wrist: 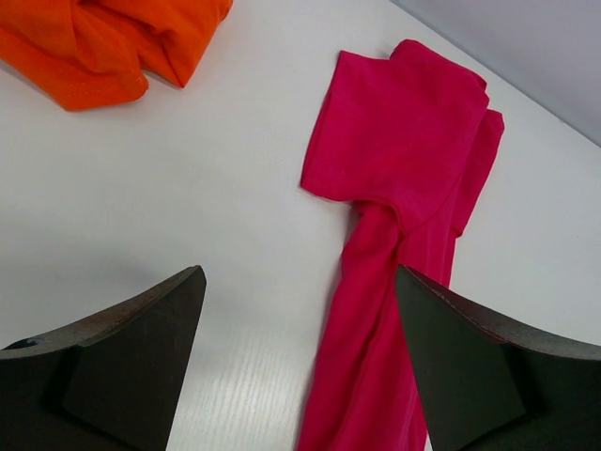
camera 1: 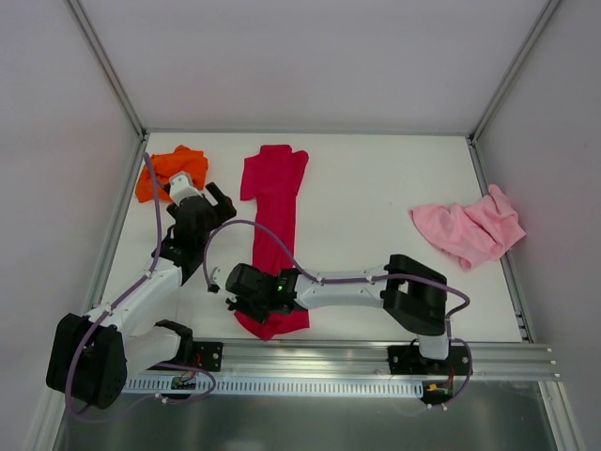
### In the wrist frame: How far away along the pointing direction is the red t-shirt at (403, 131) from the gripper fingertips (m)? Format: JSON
{"result_m": 0.225}

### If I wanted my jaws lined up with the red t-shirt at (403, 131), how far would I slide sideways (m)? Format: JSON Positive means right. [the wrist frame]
{"right_m": 0.102}

